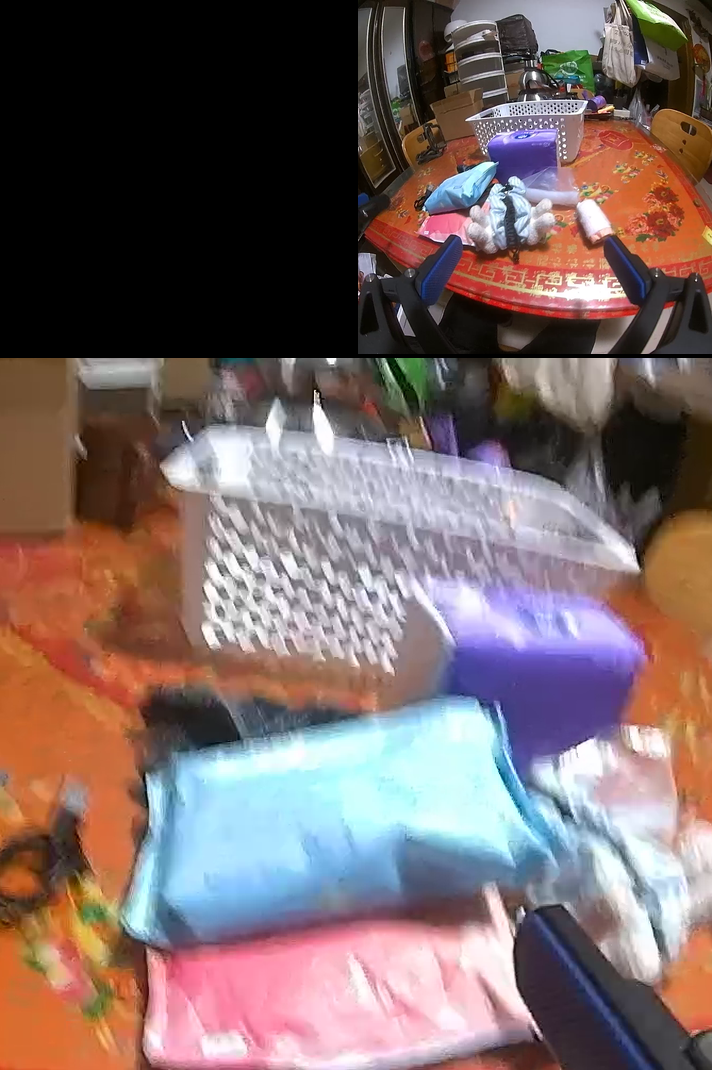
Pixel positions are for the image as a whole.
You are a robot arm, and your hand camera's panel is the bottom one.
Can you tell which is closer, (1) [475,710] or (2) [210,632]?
(1) [475,710]

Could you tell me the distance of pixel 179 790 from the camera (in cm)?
25.3

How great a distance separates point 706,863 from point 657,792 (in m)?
0.05

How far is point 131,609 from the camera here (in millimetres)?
473

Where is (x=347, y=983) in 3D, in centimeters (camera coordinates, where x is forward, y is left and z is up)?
(21.4, 0.0, -9.3)

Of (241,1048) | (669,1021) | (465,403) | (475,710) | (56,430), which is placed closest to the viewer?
(669,1021)

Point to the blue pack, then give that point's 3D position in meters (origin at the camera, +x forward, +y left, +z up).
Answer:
[318, 831], at (0.217, 0.012, -0.039)

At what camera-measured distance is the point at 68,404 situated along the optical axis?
508 millimetres

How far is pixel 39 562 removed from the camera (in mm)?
523

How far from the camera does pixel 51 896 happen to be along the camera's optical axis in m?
0.24

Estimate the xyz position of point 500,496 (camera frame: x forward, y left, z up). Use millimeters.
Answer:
(561, -135, 193)

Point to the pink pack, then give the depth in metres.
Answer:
[328, 1001], 0.209 metres

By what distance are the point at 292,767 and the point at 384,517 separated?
0.599 ft

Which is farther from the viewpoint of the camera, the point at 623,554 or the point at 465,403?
the point at 465,403

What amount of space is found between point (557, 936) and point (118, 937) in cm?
19.2

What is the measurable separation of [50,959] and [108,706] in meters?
0.18

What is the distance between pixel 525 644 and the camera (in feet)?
0.97

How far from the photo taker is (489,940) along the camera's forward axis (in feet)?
0.76

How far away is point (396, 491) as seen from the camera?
557 mm

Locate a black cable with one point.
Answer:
(24, 867)
